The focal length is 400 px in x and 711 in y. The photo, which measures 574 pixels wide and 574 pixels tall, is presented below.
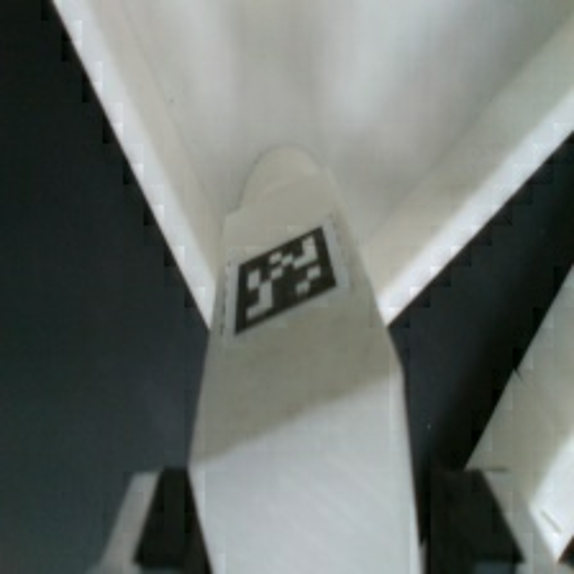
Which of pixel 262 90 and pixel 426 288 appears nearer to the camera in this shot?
pixel 262 90

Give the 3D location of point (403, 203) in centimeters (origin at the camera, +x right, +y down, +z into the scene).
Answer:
(4.1, -1.6, 14.8)

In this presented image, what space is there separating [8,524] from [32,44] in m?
0.113

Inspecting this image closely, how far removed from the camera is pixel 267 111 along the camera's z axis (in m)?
0.138

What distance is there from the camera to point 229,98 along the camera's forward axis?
0.136 metres

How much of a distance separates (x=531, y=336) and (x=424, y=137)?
2.73 inches

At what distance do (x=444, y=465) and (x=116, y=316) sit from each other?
0.140m

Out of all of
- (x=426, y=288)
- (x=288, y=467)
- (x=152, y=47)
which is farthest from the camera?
(x=426, y=288)

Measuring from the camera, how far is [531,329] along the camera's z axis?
165 millimetres

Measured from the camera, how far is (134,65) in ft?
0.421

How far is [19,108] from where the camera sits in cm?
13.3

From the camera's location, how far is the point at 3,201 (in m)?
0.139

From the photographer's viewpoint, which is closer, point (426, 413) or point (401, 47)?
point (401, 47)

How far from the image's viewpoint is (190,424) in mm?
164

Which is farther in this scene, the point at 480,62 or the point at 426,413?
the point at 426,413

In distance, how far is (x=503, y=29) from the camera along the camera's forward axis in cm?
13.7

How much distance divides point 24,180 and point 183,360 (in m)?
0.064

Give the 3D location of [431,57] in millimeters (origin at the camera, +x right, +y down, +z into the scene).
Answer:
(48, -43, 138)

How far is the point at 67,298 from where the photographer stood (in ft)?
0.487

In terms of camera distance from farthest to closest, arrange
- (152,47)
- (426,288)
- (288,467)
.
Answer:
(426,288)
(152,47)
(288,467)

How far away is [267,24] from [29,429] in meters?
0.127

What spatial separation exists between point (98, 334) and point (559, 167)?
0.176 meters

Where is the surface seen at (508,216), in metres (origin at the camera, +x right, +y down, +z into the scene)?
(0.082, -0.014, 0.154)
